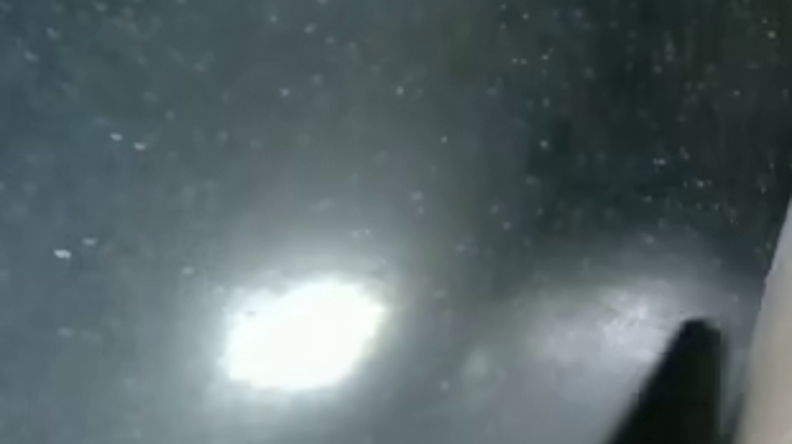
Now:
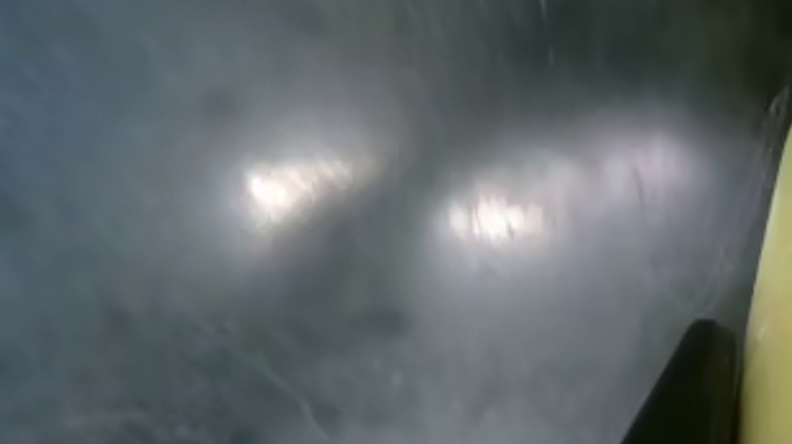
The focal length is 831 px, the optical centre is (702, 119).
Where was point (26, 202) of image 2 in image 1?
out of view
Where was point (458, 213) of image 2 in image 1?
out of view
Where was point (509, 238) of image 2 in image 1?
out of view
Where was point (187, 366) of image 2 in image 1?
out of view
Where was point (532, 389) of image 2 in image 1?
out of view
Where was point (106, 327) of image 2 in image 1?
out of view
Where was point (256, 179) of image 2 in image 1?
out of view
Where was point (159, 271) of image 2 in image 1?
out of view
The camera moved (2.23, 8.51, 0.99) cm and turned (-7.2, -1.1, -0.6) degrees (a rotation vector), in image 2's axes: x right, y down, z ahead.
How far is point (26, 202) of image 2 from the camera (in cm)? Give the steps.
Match in image 1: out of view, so can't triangulate
Depth ≈ 15.6 cm
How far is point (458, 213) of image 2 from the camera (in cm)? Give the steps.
Match in image 1: out of view, so can't triangulate
Depth ≈ 17.0 cm
